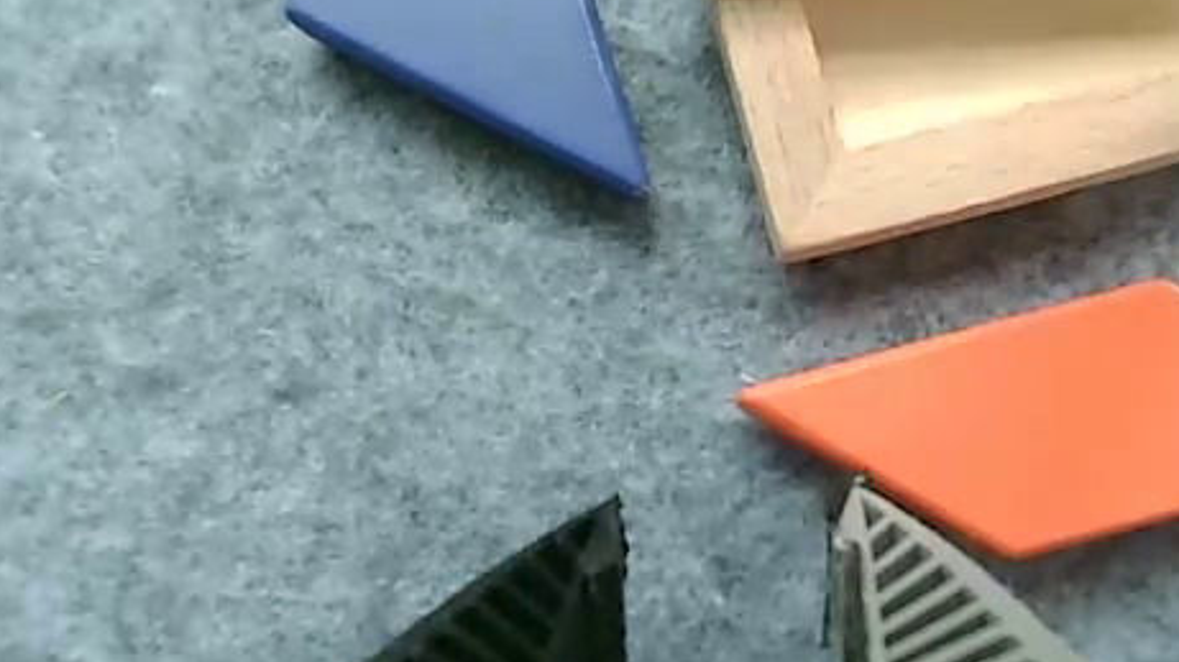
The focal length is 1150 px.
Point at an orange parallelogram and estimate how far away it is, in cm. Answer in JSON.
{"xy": [1126, 407], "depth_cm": 12.3}
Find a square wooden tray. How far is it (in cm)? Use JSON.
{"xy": [916, 93], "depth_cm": 13.4}
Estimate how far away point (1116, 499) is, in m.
0.122
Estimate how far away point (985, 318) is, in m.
0.134
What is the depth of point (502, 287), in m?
0.136
